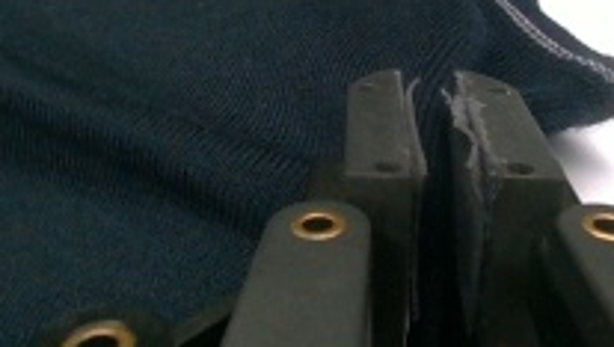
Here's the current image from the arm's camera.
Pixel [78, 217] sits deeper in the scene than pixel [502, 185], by 0.097 m.
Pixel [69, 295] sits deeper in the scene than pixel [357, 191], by 0.074 m.
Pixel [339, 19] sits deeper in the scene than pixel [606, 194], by 0.033 m.
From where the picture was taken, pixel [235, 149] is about 0.174 m away.
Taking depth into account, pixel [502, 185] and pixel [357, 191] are 0.018 m apart.
